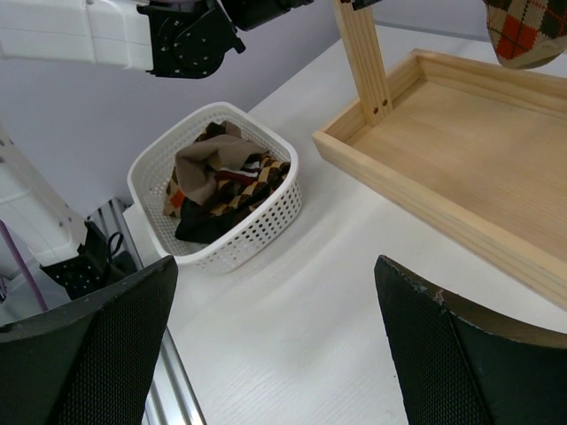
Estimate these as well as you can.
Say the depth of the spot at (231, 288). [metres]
about 0.496m
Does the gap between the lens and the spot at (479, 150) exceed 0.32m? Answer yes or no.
yes
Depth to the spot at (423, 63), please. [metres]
about 0.566m
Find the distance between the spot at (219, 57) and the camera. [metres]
about 0.323m
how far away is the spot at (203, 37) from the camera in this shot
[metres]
about 0.306m
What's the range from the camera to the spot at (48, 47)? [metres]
about 0.296m
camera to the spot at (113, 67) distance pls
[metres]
about 0.664m
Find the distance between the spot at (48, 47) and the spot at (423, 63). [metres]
about 0.521m
